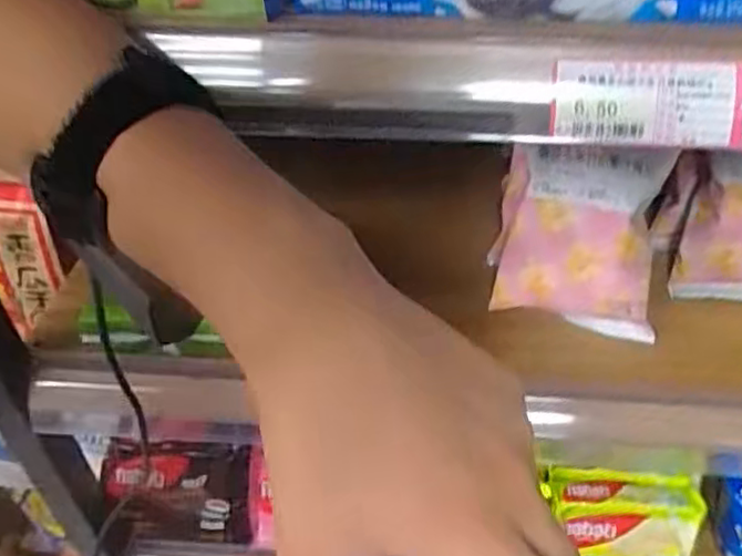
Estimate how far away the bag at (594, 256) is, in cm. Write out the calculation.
Edges: (613, 147), (613, 338)
Actual size ~ 13.2 cm
Size in pixels = 338 - 147 = 191 px
Focal length ~ 720 px
Distance = focal length * actual size / size in pixels = 720 * 13.2 / 191 = 49.8 cm
